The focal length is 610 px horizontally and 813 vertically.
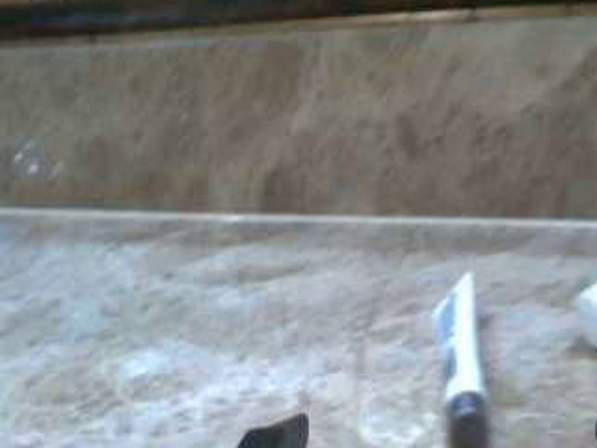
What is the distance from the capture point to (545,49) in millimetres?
429

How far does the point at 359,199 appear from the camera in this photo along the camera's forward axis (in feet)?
1.702

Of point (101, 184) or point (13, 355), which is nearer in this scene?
point (13, 355)

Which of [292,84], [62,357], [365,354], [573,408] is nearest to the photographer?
[573,408]

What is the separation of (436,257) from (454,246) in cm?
1.9

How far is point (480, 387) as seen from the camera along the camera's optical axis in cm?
29.6

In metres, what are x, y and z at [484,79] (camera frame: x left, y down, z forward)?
(-0.144, -0.085, 0.453)

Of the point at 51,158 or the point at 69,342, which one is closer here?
the point at 69,342

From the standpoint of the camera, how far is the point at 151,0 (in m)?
0.552

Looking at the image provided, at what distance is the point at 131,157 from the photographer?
0.606 m

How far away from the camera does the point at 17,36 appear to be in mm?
630

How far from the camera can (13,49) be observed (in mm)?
633

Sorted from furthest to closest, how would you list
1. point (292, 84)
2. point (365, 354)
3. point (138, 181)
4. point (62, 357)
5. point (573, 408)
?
point (138, 181), point (292, 84), point (62, 357), point (365, 354), point (573, 408)

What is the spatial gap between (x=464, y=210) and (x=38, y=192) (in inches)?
16.83

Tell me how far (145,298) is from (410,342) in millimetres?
215

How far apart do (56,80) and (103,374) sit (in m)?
0.286

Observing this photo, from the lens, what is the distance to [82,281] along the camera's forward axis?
53.2cm

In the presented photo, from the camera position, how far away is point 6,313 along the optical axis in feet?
1.669

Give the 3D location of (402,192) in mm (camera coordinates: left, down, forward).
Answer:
(-88, -20, 501)

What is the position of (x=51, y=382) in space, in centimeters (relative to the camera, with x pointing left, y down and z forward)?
(15.2, 7.5, 41.8)

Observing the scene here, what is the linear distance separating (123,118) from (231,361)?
271mm

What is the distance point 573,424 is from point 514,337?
7.0 cm

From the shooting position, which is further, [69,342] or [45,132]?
[45,132]
